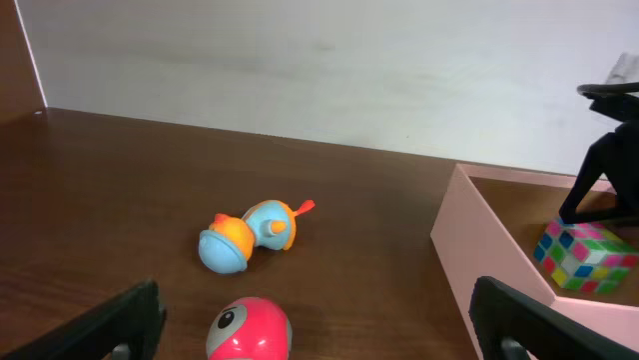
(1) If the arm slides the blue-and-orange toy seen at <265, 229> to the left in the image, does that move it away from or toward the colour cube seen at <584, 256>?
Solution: Away from.
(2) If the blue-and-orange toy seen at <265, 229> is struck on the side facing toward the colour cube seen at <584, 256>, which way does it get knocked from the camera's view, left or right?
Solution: Left.
